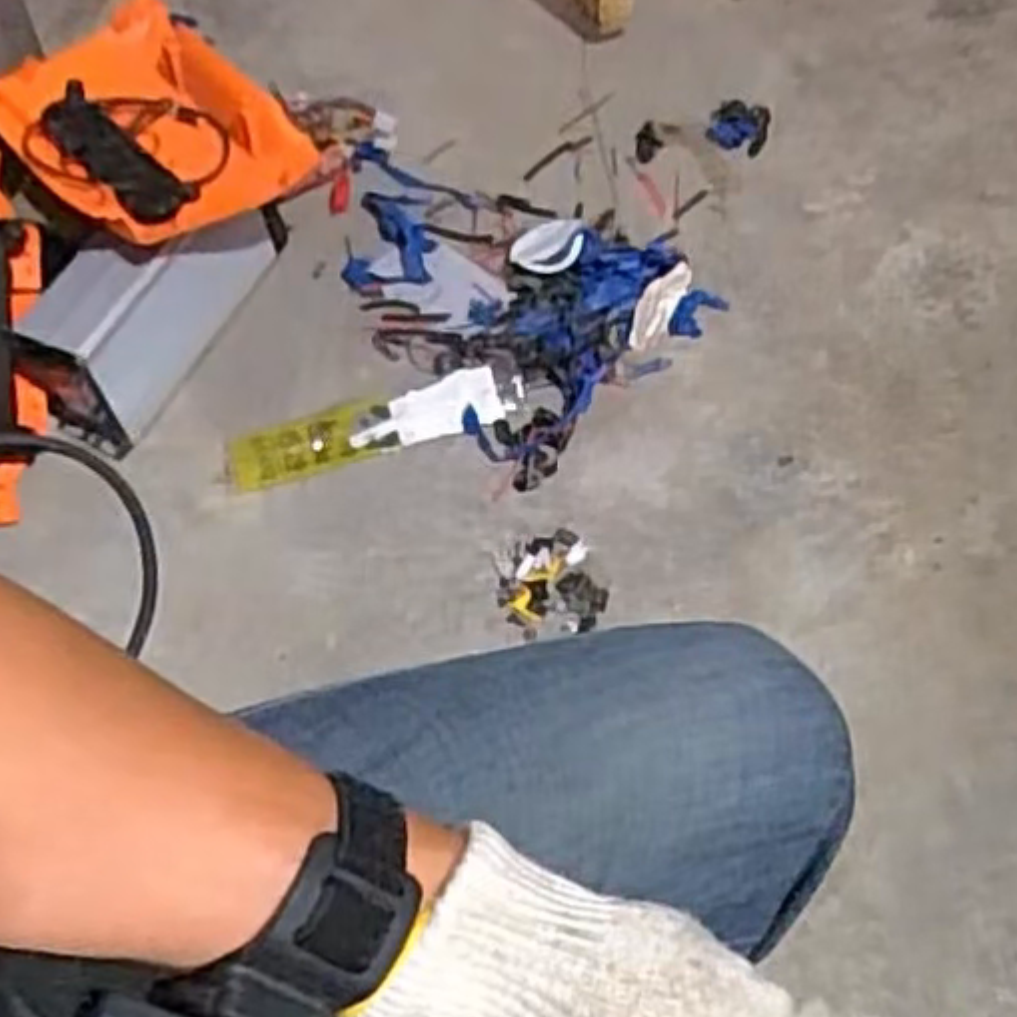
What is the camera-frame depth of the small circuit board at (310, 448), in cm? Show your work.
Edges: (225, 459), (383, 413)
Physical size parallel to the image plane ≈ 13.2 cm
Apparent size = √((383 − 225)² + (459 − 413)²) = 165 px
Focal length ≈ 1250 px
Depth = focal length × physical size / apparent size = 1250 × 13.2 / 165 = 100.0 cm
